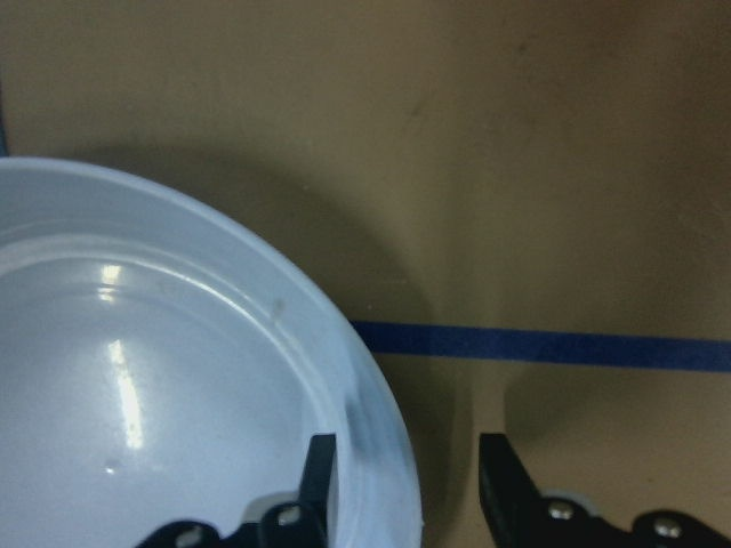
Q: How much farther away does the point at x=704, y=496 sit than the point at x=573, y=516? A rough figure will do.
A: 2 inches.
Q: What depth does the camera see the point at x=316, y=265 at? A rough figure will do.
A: 6 inches.
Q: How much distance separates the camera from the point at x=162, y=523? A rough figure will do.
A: 7 inches.
